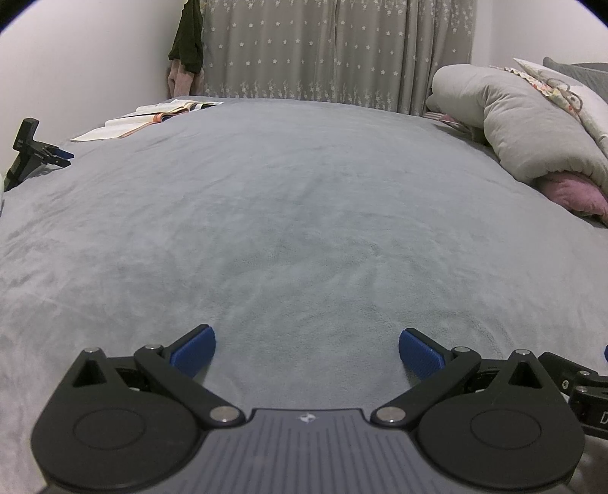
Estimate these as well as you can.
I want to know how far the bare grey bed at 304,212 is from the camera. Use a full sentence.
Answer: The distance between the lens and the bare grey bed at 304,212 is 0.252 m.
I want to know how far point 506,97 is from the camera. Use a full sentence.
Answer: The distance between the lens and point 506,97 is 0.500 m.
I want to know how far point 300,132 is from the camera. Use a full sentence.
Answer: The distance between the lens and point 300,132 is 0.554 m.
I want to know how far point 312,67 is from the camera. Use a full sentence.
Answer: The distance between the lens and point 312,67 is 1.868 m.
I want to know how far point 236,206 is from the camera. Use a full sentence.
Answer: The distance between the lens and point 236,206 is 0.254 m.
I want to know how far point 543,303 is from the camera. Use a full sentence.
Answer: The distance between the lens and point 543,303 is 0.170 m.
